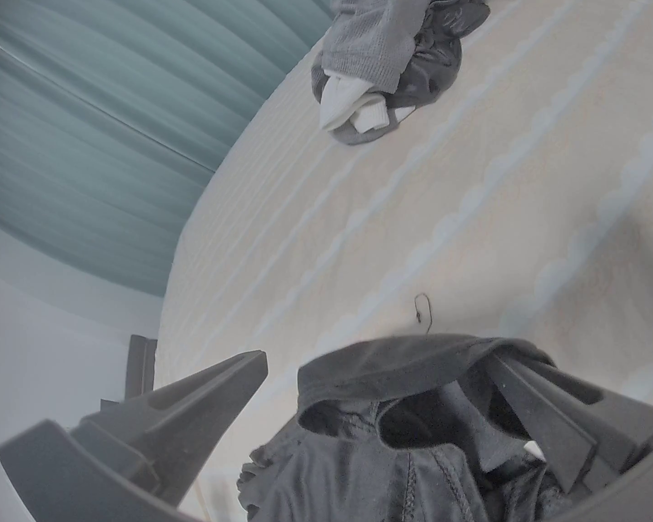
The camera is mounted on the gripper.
Is point [360, 248] less than 0.13 m out from the lens?
No.

Relative to the camera, is point [347, 232] farther off than point [529, 327]?
Yes.

Is point [507, 117] more distant from the camera than 0.08 m?
Yes.

How far is point [299, 91] from point [549, 202]? Use m. Roughly is fine.
They're about 0.70 m apart.

Check whether the distance from the camera to point [299, 91] is below 1 m.
Yes.

For the log: distance between point [360, 248] and point [347, 232]? Use m. Roughly is fine.
Around 0.03 m.

Find the depth of point [173, 239]. Use m. Roughly is fine.
1.85 m or so.

How far would I have to move to get from point [173, 239] to point [507, 117] in a straight line? Use m. Roughly is fine.
Looks like 2.24 m.

